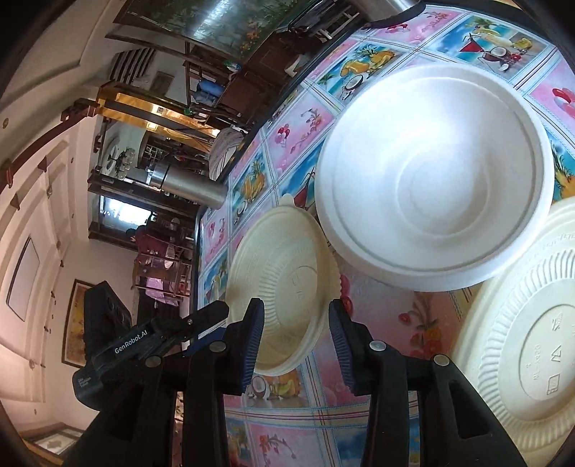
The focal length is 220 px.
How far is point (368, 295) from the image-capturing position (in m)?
0.158

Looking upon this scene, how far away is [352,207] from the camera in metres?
0.137

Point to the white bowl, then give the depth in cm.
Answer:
(435, 172), 13.4 cm

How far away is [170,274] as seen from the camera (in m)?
2.249

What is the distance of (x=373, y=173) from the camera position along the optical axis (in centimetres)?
14.7

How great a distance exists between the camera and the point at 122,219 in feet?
12.643

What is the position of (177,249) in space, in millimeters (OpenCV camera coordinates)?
(-1594, 27, 2754)

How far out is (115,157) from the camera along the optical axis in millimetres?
4002

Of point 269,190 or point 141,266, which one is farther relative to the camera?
point 141,266

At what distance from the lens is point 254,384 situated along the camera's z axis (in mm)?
237

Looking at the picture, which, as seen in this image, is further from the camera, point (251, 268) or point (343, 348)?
point (251, 268)

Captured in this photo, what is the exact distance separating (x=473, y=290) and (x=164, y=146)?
250.24 inches

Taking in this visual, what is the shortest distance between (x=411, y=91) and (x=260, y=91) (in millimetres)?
2999

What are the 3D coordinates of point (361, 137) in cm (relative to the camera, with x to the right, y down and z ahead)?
(4.9, -7.9, 14.1)

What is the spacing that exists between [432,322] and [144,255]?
2.660 meters

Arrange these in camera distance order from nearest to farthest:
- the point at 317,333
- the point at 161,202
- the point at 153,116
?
the point at 317,333, the point at 153,116, the point at 161,202

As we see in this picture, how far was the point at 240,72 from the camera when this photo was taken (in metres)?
2.089

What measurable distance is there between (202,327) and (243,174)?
355 millimetres
